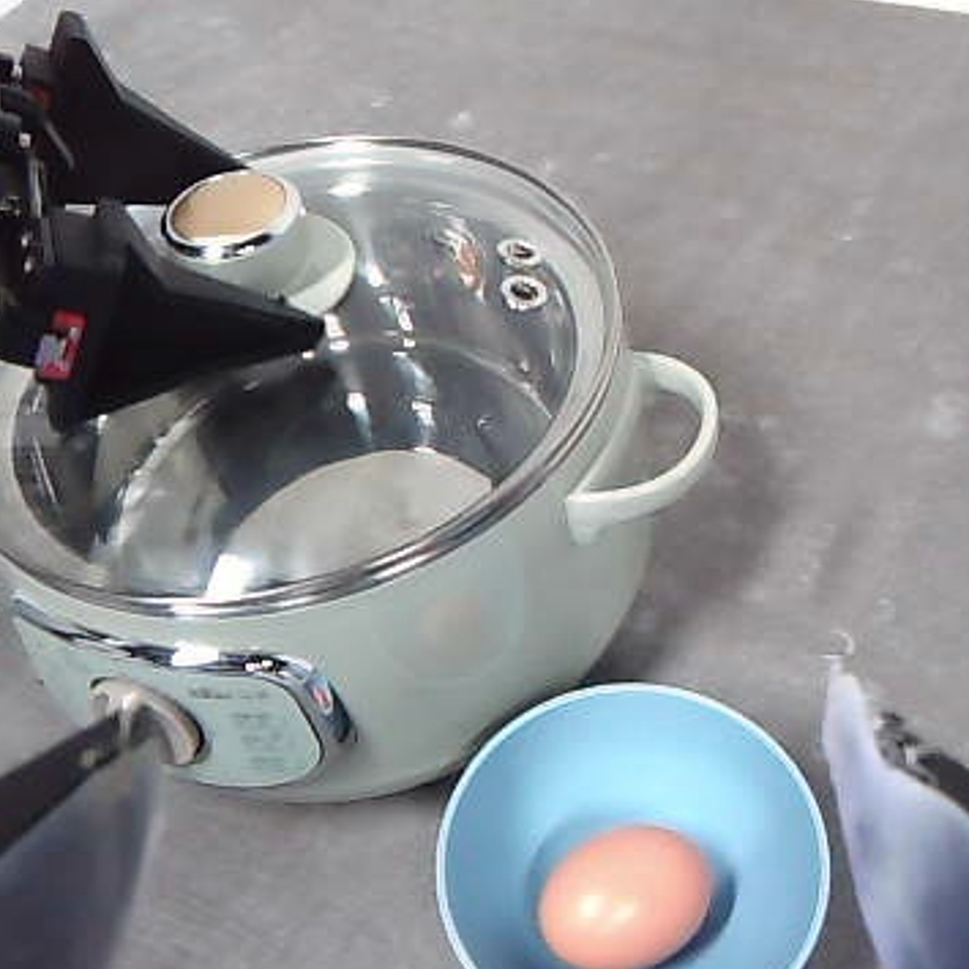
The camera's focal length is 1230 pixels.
Could you estimate how far the egg @ (623, 896) is from the fingertips of the gripper? Measure in cm. A rough figure will do. Just the number.

27

Compute the x-y correction (end-effector frame, no approach) needed to point the gripper at the blue bowl @ (509, 803). Measure in cm. A rough figure will do. Just the number. Positive means right and up.

[0, -17]

how far forward must the claw go to be level with the blue bowl @ (509, 803)
Measure in cm. A rough figure will do. Just the number.

24

